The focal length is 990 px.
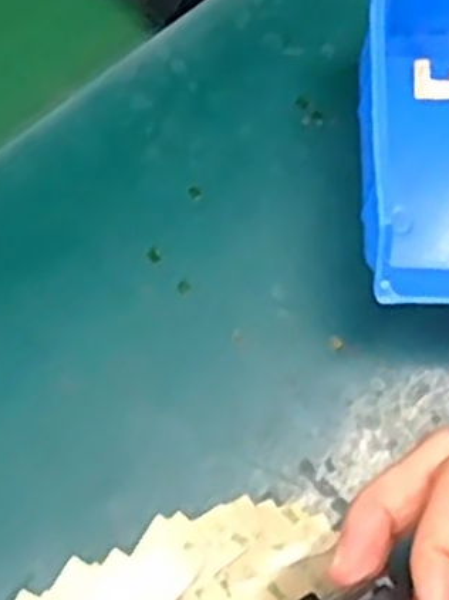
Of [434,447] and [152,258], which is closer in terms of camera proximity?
[434,447]

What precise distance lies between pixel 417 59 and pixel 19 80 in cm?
17.0

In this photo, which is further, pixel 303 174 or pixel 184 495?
pixel 303 174

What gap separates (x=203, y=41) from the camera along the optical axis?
431mm

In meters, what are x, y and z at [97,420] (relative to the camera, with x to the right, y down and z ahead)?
(-0.047, 0.044, 0.366)

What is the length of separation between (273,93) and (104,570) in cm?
20.6

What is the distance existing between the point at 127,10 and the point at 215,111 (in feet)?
0.23

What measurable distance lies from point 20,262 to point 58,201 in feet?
0.10

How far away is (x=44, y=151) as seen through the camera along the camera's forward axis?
0.40 metres

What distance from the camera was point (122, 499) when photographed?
355 millimetres

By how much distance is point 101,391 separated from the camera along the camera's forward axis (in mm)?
371

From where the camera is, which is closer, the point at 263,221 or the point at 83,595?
the point at 83,595

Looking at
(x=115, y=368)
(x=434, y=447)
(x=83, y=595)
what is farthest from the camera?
(x=115, y=368)

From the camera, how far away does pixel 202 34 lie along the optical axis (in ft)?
1.42

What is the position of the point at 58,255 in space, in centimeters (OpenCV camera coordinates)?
(-6.5, -1.8, 38.8)

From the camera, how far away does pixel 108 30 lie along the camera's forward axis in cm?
43.5

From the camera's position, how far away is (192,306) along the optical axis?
1.258 feet

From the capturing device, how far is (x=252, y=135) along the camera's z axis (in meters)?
0.41

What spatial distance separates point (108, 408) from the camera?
1.208 ft

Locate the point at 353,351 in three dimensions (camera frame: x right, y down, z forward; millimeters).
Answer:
(49, 20, 381)

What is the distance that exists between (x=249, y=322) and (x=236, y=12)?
5.81 inches

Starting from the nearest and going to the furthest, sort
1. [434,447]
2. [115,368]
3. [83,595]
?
1. [434,447]
2. [83,595]
3. [115,368]

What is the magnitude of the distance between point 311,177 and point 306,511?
13.5 cm
